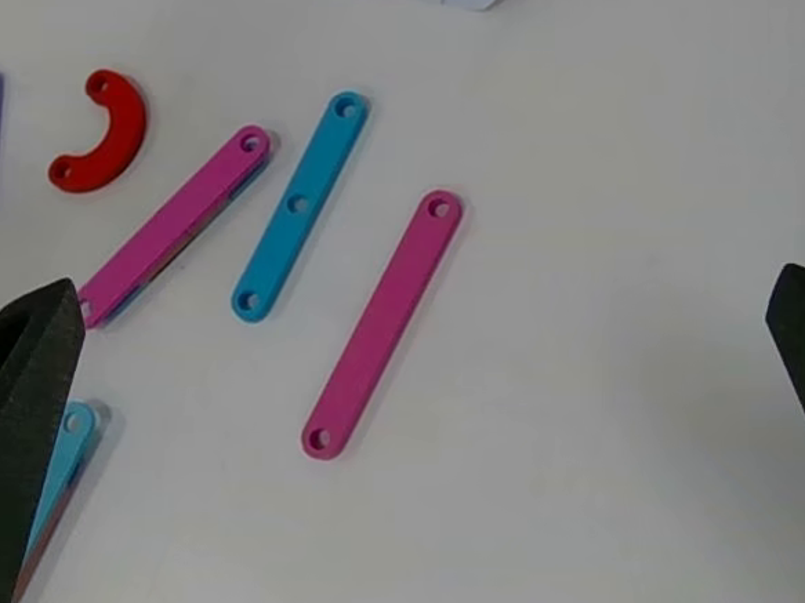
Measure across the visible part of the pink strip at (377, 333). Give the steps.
Real size: about 13.0 cm
Edges: (315, 457), (449, 192)
Size in the image = sqrt((449 - 315)^2 + (457 - 192)^2) = 297 px
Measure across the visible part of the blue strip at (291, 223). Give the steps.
Real size: about 12.0 cm
Edges: (243, 319), (357, 94)
Size in the image = sqrt((357 - 243)^2 + (319 - 94)^2) = 252 px
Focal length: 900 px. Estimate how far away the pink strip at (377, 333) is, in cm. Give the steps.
Distance = focal length * real size / size in the image = 900 * 13.0 / 297 = 39.4 cm
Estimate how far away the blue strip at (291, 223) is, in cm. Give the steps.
Distance = focal length * real size / size in the image = 900 * 12.0 / 252 = 42.9 cm
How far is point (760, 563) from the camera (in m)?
0.326
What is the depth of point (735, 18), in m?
0.383
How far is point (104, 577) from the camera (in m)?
0.407
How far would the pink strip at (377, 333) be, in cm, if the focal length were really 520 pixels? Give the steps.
Distance = focal length * real size / size in the image = 520 * 13.0 / 297 = 22.8 cm
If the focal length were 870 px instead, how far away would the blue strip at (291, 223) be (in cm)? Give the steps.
Distance = focal length * real size / size in the image = 870 * 12.0 / 252 = 41.4 cm
